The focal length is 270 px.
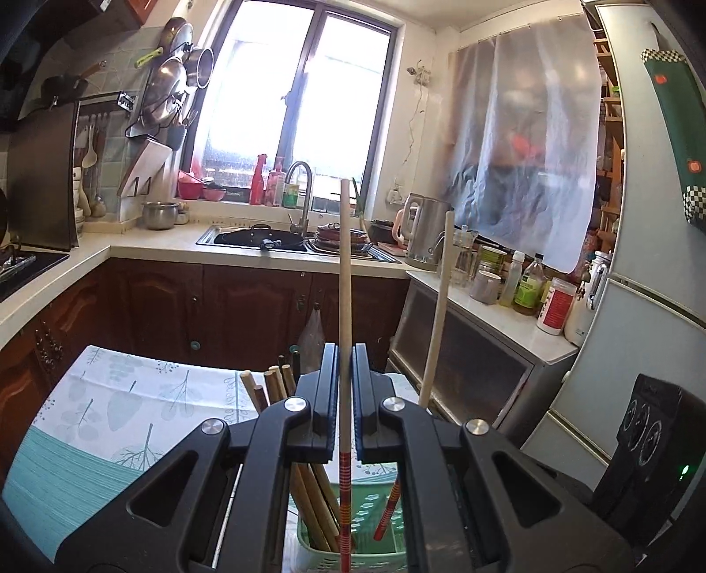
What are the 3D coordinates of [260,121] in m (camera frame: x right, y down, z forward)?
(-0.481, -0.860, 1.260)

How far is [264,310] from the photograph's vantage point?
34.54 inches

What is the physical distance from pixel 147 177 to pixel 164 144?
0.189 metres

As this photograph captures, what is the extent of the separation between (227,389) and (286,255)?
55.9cm

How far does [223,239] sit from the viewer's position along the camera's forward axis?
93.9 centimetres

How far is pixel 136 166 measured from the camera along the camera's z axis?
2.227ft

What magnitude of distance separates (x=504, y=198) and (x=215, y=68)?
5.209 feet

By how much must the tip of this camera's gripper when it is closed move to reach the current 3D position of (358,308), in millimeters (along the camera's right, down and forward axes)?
(40, 82, 870)

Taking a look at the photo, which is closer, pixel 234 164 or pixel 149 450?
pixel 149 450

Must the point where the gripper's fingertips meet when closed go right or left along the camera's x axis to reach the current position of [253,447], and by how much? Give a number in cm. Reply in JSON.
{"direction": "left", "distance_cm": 2.4}

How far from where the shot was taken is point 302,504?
0.122 meters

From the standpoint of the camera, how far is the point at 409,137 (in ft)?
4.493

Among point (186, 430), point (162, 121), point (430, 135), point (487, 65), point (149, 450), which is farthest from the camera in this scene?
point (430, 135)

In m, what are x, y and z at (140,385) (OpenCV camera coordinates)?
(-0.338, 0.177, 0.317)

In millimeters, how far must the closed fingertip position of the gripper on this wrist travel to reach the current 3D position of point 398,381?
432

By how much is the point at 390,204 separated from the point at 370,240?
250 millimetres

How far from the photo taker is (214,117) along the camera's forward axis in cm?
116.9

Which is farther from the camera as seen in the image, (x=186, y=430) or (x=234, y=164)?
(x=234, y=164)

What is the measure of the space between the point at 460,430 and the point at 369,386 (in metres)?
0.034

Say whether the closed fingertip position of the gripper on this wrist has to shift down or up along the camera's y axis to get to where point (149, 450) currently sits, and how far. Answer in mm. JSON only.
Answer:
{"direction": "down", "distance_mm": 187}

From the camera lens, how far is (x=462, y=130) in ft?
3.802

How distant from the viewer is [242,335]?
0.872 metres

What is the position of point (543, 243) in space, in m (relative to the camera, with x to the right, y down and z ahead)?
(0.698, -0.122, 0.779)

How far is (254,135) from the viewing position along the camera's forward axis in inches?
50.13

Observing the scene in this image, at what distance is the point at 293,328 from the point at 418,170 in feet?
3.672

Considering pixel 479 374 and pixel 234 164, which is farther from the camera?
pixel 234 164

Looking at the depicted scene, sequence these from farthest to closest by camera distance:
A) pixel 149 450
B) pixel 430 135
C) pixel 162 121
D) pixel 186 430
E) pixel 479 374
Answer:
1. pixel 430 135
2. pixel 162 121
3. pixel 479 374
4. pixel 186 430
5. pixel 149 450
